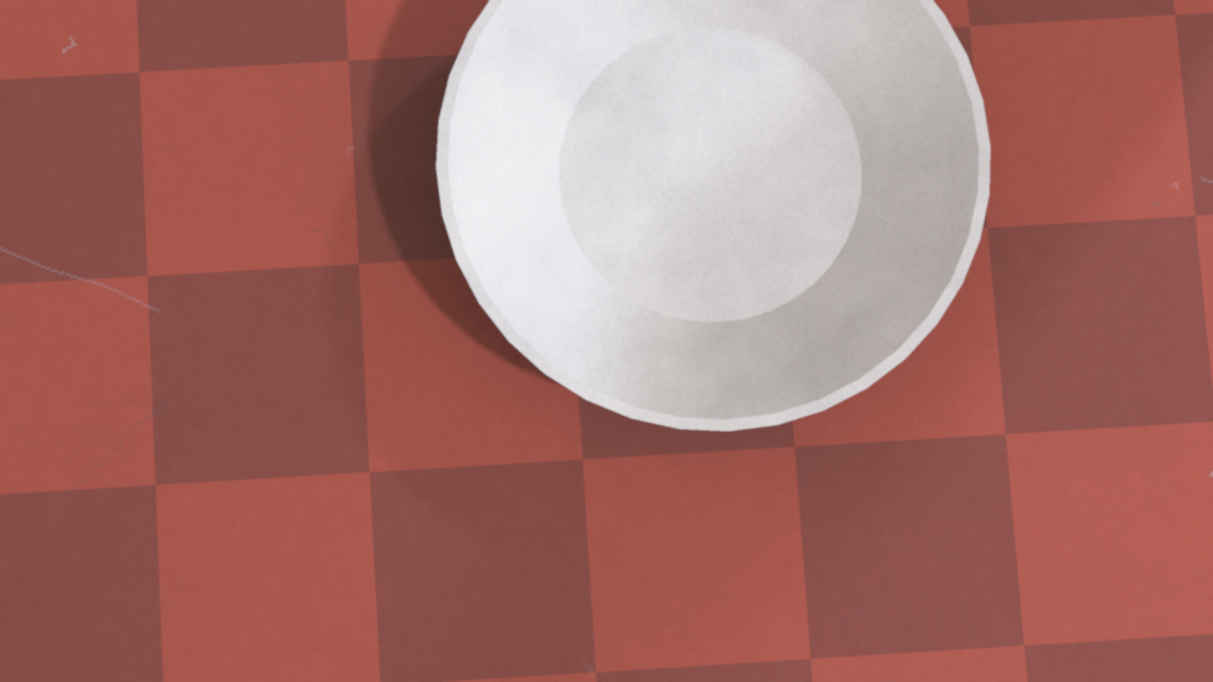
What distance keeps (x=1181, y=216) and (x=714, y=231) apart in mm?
125

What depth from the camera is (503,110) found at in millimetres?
852

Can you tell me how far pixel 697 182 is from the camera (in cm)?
86.0

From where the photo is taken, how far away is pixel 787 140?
2.830 ft

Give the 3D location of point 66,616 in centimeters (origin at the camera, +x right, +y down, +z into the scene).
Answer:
(-13.9, 7.1, 83.8)

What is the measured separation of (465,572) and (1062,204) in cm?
18.6

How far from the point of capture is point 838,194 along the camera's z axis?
0.860 m

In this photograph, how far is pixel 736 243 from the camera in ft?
2.811

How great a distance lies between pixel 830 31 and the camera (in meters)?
0.863

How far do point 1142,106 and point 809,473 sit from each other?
13.4 centimetres

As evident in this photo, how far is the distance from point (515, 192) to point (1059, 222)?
145 millimetres

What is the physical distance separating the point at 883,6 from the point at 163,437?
8.64 inches

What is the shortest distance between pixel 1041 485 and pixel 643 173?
13.2 centimetres

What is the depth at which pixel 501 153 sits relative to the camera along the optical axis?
0.851 meters

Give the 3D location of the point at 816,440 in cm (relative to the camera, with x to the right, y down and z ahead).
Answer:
(5.5, 2.6, 85.2)

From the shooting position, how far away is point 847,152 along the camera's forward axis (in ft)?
2.829

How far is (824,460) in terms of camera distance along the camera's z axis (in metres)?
0.851

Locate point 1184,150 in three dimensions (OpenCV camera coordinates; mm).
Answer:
(154, -51, 869)
